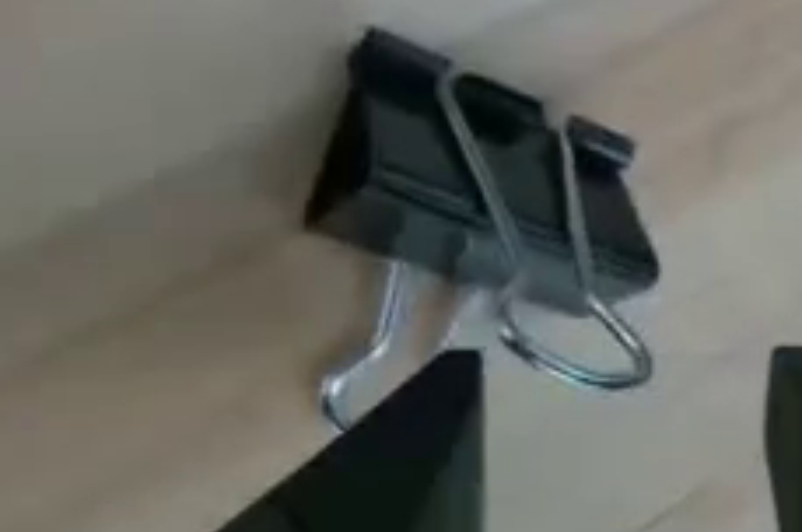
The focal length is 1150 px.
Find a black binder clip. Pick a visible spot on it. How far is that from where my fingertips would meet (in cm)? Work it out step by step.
Where the fingertips would meet: pixel (652, 408), depth ~ 10.9 cm
Black binder clip: pixel (464, 187), depth ~ 10.7 cm
Forward = object depth - fingertip depth = 10.7 - 10.9 = -0.2 cm
Right of the fingertips ~ -1.8 cm
Down from the fingertips ~ -2.1 cm
Distance = sqrt(forward**2 + right**2 + down**2) = sqrt((-0.2)**2 + (-1.8)**2 + (-2.1)**2) = 2.8 cm
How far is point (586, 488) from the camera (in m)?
0.129
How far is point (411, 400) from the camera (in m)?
0.092
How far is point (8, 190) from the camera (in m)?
0.098
